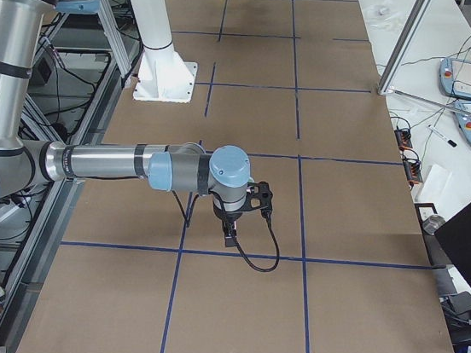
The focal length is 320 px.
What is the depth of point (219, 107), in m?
1.398
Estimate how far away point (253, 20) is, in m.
1.797
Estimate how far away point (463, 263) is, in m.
0.904
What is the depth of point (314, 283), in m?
0.965
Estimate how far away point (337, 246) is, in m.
1.032
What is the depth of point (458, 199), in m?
1.252
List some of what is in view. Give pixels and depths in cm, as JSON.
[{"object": "silver metal cylinder", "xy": [430, 225], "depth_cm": 108.2}, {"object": "clear plastic bags", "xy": [382, 17], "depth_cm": 195.4}]
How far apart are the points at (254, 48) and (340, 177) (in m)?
0.857
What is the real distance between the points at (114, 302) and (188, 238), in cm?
28.1
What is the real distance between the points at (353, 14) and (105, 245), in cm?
178.6
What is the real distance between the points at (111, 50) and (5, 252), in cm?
132.0
